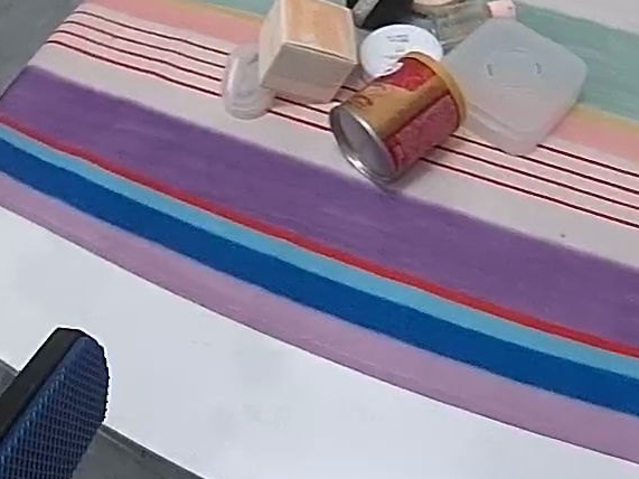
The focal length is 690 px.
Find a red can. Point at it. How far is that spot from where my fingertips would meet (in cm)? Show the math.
Where the fingertips would meet: pixel (394, 331), depth ≈ 12.9 cm
Red can: pixel (407, 110), depth ≈ 38.6 cm
Forward = object depth − fingertip depth = 38.6 − 12.9 = 25.7 cm
Right of the fingertips ≈ 1.0 cm
Down from the fingertips ≈ -5.4 cm
Total distance = √(forward² + right² + down²) = √(25.7² + 1.0² + (-5.4)²) = 26.3 cm
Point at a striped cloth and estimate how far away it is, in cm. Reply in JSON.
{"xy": [544, 292], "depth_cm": 36.9}
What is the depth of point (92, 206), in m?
0.41
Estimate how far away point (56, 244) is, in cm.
39.2
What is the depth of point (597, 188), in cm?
41.0
